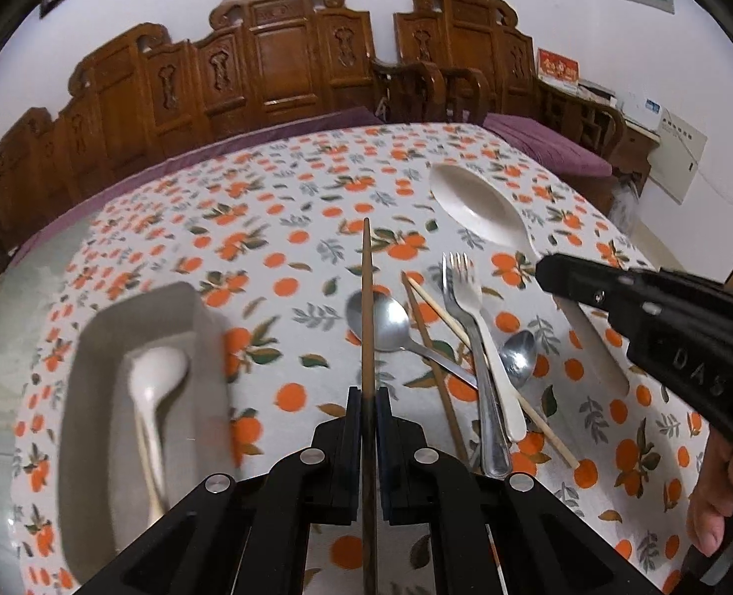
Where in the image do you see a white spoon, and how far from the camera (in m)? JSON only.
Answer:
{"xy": [158, 375], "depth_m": 0.174}

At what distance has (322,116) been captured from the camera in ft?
3.29

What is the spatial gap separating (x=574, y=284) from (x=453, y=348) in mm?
114

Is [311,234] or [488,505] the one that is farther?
[311,234]

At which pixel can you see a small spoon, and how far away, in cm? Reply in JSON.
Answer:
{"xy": [518, 355], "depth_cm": 18.9}

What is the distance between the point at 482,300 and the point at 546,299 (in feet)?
0.21

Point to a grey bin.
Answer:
(86, 380)

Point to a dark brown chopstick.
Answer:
(368, 306)

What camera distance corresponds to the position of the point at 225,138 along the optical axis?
0.98 metres

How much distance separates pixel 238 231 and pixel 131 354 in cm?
17.7

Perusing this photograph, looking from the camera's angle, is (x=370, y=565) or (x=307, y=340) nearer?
(x=370, y=565)

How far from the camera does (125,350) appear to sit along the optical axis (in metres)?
0.20

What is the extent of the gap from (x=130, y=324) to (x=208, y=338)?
0.09 metres

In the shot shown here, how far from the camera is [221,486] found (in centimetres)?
6.1

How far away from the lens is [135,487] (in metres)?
0.14

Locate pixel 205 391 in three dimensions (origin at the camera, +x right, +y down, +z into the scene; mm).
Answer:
(-93, 52, 153)

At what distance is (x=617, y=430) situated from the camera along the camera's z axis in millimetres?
153

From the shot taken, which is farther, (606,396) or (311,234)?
(311,234)

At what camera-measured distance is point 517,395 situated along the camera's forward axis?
17.6 cm

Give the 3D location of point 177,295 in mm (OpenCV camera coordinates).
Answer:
(-137, -4, 193)

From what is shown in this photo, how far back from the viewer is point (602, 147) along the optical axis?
0.83 meters
